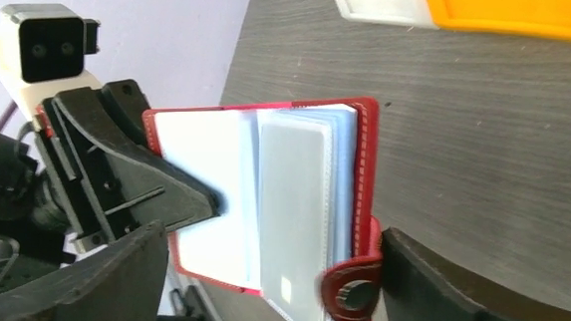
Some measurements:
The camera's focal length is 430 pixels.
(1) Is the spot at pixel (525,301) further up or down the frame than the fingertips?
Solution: down
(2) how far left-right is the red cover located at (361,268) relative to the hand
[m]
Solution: right 0.028 m
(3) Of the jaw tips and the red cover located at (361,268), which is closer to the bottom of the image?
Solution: the red cover located at (361,268)
